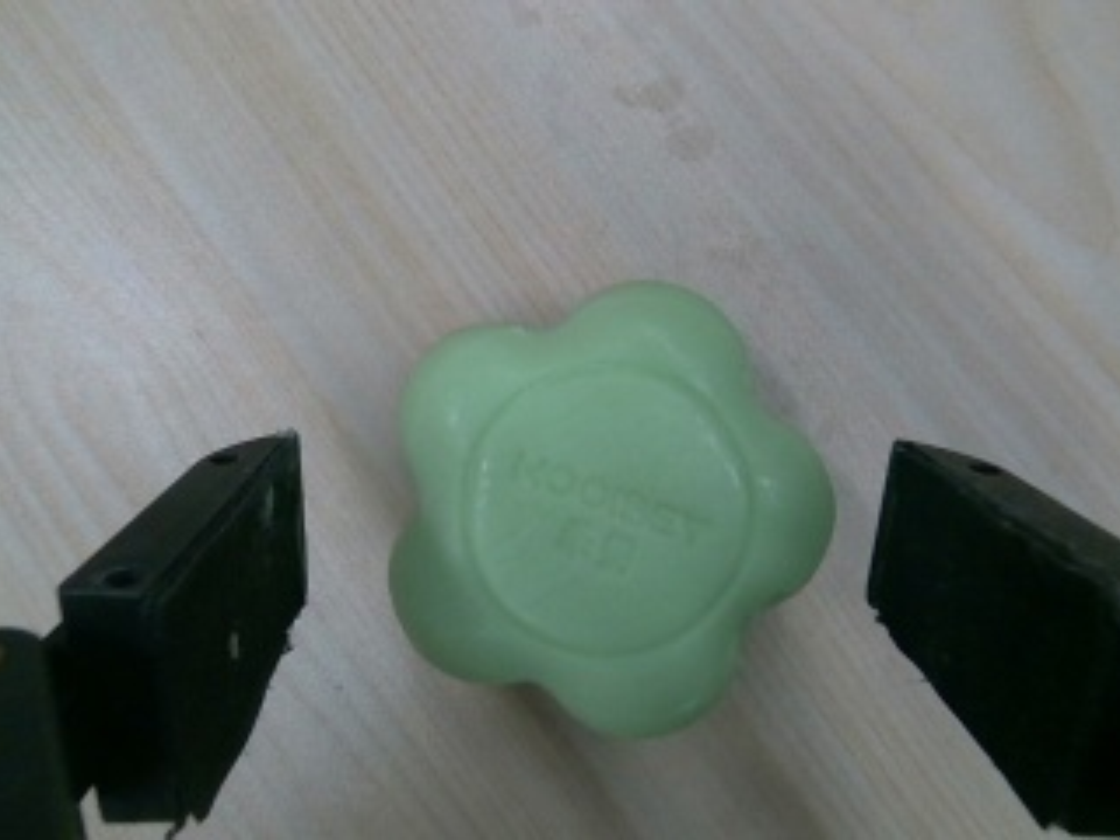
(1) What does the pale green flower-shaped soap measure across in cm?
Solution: 5.7 cm.
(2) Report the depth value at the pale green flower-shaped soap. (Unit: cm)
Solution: 10.2 cm.
